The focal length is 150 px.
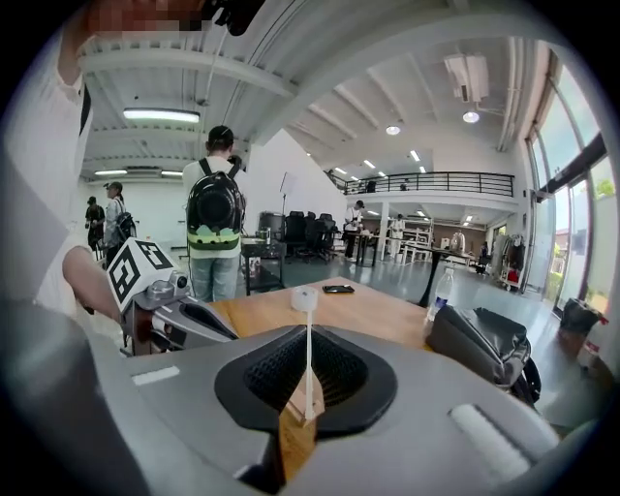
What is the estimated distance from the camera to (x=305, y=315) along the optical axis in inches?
20.35

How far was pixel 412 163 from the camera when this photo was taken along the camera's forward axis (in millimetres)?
4477

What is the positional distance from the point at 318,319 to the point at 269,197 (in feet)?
9.674

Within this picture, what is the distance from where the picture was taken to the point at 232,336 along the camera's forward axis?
0.496 ft

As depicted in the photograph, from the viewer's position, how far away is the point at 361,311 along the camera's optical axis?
0.569 m

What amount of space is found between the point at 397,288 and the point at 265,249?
6.940 ft

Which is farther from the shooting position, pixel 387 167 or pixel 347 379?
pixel 387 167

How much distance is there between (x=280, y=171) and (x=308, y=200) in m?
1.042

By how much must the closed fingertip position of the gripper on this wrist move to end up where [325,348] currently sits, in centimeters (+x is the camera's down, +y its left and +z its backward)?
(1.0, -1.6, 2.1)

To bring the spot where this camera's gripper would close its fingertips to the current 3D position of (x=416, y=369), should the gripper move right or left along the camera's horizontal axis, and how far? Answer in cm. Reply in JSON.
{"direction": "right", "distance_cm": 4.9}

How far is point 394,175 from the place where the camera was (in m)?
5.077

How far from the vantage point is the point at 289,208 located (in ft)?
10.859

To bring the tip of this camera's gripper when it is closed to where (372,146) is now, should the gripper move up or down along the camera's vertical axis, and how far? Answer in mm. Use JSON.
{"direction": "up", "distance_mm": 3920}

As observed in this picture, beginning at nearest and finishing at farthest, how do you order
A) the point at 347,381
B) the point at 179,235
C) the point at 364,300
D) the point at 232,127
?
the point at 347,381 < the point at 364,300 < the point at 232,127 < the point at 179,235

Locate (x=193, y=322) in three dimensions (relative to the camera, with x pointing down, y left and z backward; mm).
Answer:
(82, 136, -133)

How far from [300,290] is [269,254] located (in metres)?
1.089

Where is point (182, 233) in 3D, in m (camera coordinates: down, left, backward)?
(-0.501, 3.606, -3.334)

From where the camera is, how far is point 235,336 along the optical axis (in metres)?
0.156

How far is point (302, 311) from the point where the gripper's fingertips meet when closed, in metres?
0.470

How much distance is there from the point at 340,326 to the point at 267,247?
1299 millimetres

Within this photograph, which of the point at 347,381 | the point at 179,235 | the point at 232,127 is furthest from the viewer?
the point at 179,235

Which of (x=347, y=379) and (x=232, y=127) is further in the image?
(x=232, y=127)

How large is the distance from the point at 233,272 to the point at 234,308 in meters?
0.544

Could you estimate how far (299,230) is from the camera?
10.866 ft

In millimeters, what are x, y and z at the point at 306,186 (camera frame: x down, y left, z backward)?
(-1721, 105, -3662)

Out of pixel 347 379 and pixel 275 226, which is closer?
pixel 347 379

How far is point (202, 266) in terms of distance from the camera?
0.826m
